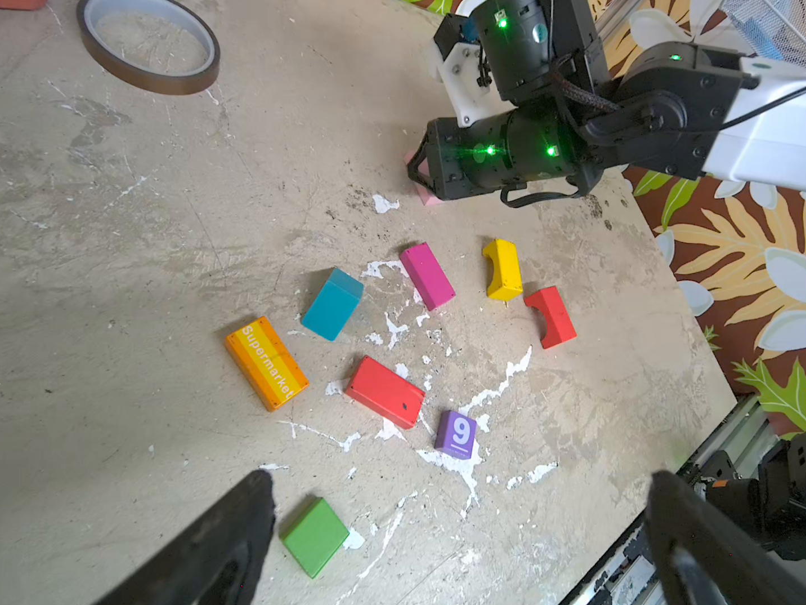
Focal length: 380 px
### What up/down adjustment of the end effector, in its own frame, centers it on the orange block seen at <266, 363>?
The up/down offset of the orange block seen at <266, 363> from the tool axis, in the end effector's frame, is 7.8 cm down.

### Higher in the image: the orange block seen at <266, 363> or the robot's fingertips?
The orange block seen at <266, 363> is higher in the image.

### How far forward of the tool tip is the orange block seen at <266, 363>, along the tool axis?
It's 15.1 cm.

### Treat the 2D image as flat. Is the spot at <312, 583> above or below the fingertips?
In the 2D image, the spot at <312, 583> is below the fingertips.

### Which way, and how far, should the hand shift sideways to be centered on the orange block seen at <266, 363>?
For the orange block seen at <266, 363>: 13.2 cm to the left.

